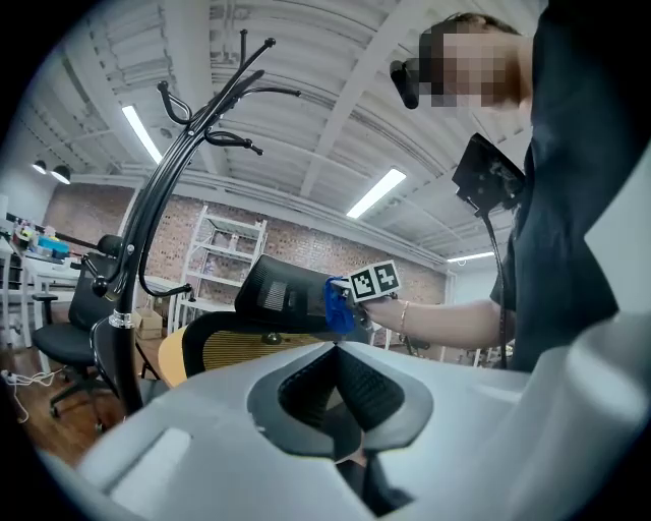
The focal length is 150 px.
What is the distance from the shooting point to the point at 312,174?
6.878 ft

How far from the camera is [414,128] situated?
1304mm

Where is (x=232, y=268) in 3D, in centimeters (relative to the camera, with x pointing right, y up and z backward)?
(-173.6, -8.3, -248.8)

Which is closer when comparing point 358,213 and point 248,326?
point 248,326

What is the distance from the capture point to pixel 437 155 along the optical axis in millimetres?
1532

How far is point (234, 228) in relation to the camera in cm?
231.3

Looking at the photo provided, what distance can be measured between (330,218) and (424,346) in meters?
3.007

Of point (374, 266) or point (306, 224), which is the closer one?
point (374, 266)

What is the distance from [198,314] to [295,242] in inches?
87.66

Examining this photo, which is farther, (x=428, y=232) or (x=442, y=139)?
(x=428, y=232)

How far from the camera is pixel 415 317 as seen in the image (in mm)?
260

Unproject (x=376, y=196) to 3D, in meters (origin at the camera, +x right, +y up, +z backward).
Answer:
(0.605, 0.859, -1.855)

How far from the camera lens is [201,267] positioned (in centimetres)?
222.6

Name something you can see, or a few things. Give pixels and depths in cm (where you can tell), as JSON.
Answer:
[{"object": "black coat stand", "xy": [153, 205]}, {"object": "cloth", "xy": [337, 305], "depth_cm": 41.7}]

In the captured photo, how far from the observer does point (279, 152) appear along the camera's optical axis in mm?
2006

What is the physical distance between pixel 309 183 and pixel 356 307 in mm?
2443

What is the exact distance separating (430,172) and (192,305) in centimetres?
394.1

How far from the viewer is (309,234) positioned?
3088 mm
